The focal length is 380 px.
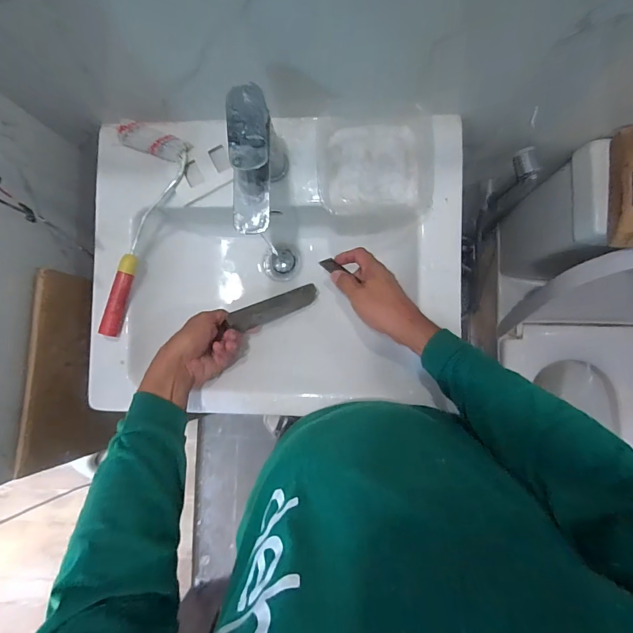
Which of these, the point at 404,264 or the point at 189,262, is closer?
the point at 404,264

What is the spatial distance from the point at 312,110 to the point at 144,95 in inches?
9.07

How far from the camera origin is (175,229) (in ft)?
2.03

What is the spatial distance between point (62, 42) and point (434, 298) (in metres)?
0.55

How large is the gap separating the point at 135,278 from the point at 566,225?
71.2cm

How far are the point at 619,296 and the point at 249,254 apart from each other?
33.98 inches

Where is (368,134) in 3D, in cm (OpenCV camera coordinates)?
(7.6, -26.5, 55.2)

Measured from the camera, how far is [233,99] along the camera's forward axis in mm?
402

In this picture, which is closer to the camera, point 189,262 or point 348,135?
point 348,135

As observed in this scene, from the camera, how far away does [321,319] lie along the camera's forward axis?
62.0 cm

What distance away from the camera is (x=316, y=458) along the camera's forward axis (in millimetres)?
343

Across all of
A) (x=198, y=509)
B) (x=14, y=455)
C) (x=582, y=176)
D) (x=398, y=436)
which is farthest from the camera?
(x=198, y=509)

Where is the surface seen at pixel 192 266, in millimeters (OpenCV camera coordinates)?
(-213, -86, 649)

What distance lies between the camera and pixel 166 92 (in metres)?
0.51

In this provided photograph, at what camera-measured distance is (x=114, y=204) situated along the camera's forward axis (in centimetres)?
58.7

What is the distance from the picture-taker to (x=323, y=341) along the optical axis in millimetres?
607

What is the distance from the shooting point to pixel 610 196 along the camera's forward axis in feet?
1.87

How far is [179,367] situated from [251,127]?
0.991 ft

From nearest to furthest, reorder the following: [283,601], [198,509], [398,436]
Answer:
[283,601]
[398,436]
[198,509]

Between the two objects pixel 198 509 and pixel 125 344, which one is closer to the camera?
pixel 125 344

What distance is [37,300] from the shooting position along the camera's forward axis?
0.55 metres

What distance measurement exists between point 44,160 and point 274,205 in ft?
1.20

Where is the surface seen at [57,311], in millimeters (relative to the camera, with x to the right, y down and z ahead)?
(-398, -8, 582)
